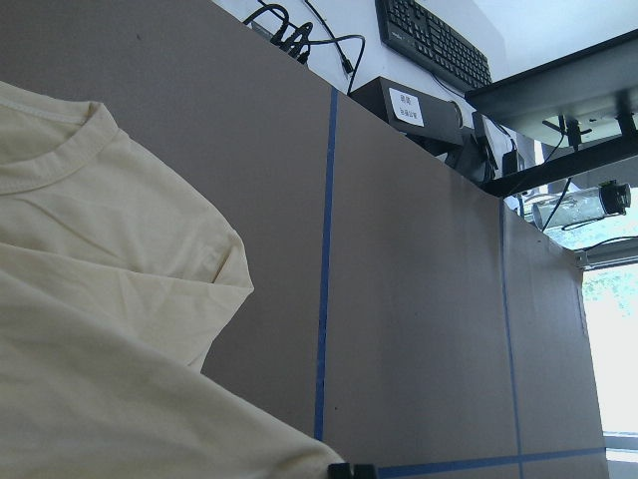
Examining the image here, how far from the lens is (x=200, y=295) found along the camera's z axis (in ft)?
1.075

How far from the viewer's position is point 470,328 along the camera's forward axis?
24.87 inches

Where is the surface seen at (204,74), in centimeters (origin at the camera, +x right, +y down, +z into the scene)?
(-9.9, -14.4, 39.8)

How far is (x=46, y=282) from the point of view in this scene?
0.892 ft

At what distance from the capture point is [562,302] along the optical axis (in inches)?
36.38

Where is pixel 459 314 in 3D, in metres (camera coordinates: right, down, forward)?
(0.186, 0.097, 0.618)

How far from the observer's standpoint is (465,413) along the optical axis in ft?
1.890

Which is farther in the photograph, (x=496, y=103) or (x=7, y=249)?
(x=496, y=103)

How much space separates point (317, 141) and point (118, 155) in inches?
8.66

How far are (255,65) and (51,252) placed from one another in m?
0.263

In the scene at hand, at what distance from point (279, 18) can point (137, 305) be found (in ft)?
1.366

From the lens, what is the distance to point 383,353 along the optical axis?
487 mm

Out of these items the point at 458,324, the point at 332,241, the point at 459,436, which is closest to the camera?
the point at 332,241

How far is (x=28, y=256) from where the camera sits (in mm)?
269

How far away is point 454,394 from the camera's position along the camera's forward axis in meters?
0.567

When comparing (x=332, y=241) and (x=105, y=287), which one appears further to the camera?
(x=332, y=241)

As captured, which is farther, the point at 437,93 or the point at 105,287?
the point at 437,93

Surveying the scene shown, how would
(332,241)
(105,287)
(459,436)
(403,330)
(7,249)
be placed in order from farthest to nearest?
(459,436), (403,330), (332,241), (105,287), (7,249)

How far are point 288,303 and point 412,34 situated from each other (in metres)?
0.699

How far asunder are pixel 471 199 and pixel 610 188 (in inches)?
17.84

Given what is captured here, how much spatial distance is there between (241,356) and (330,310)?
4.40 inches

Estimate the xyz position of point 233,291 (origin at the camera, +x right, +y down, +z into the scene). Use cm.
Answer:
(-6.3, 3.6, 34.1)

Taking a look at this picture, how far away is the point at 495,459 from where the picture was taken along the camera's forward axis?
1.983 ft
